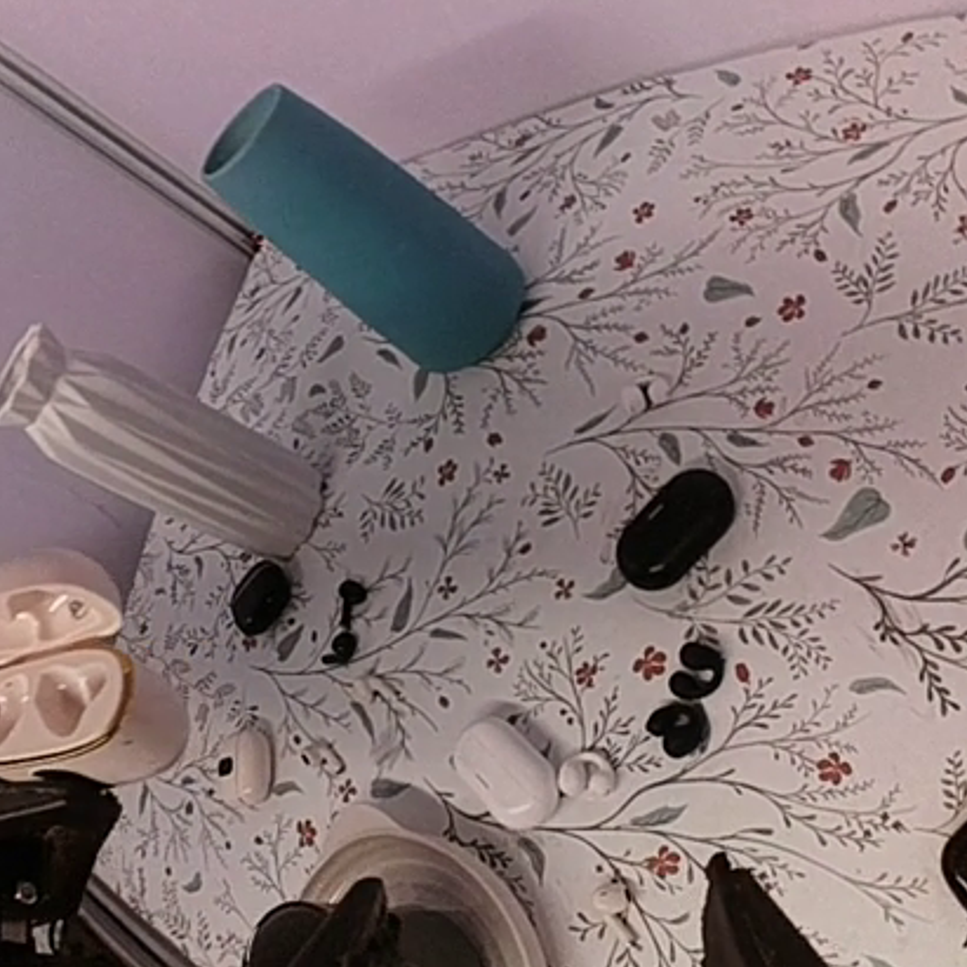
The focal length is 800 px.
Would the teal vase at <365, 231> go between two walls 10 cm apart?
Yes.
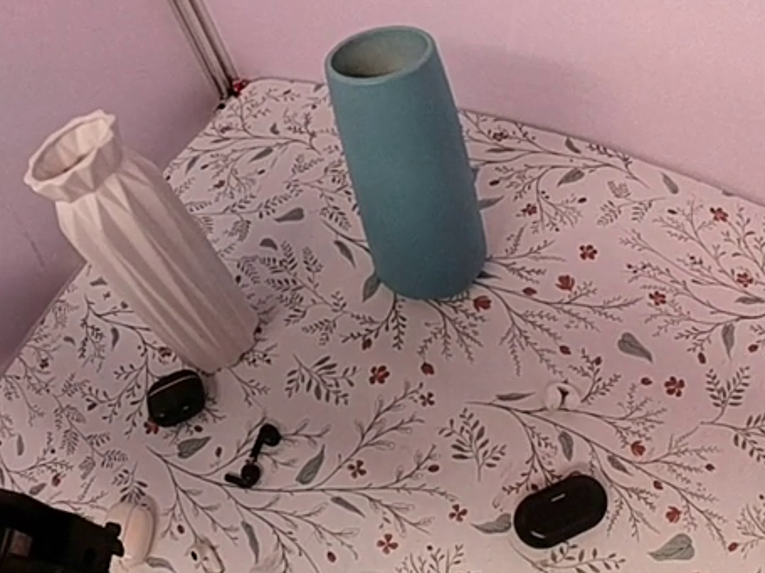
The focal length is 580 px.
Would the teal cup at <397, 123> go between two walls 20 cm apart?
Yes.
